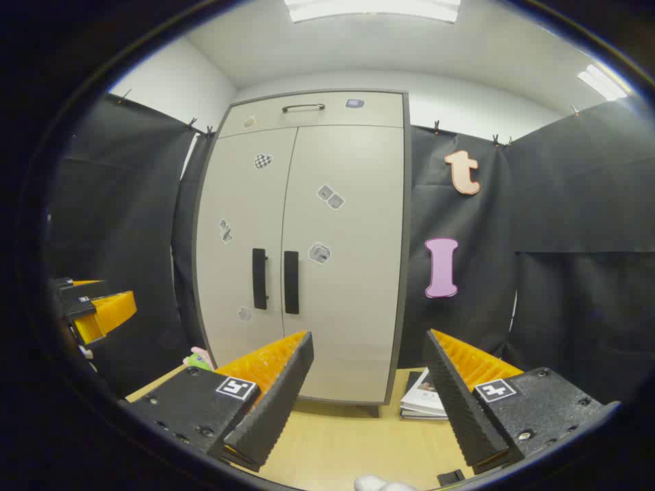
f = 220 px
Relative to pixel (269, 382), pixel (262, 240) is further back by 0.40 m.
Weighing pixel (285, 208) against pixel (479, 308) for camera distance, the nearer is pixel (285, 208).
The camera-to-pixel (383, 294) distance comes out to 0.43 m.
